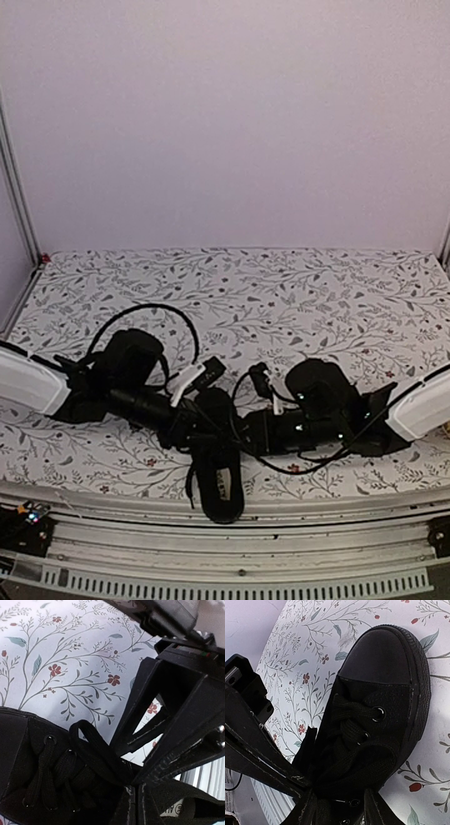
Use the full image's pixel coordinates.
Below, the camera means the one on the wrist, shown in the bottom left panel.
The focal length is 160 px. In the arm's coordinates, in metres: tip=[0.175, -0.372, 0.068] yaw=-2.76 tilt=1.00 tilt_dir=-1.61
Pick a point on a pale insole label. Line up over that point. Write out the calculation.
Pale insole label: at (176, 809)
Going straight down, the gripper lands at: (101, 786)
Gap right in the image ≈ 0.079 m
Gap up in the image ≈ -0.029 m
Image right, in the arm's axes = (cos(yaw), sin(yaw)) = (cos(-2.76), sin(-2.76)) = (-0.928, -0.372)
Image up, in the arm's axes = (-sin(yaw), cos(yaw)) = (0.372, -0.928)
Move = gap right * image right + gap up * image up = 0.079 * (-0.928, -0.372) + (-0.029) * (0.372, -0.928) = (-0.084, -0.002) m
Target = tip + move = (0.175, -0.372) + (-0.084, -0.002) = (0.091, -0.374) m
Length of the move = sqrt((-0.084)^2 + (-0.002)^2) = 0.084 m
Lined up before the move (within 0.02 m)? 0.084 >= 0.02, so no
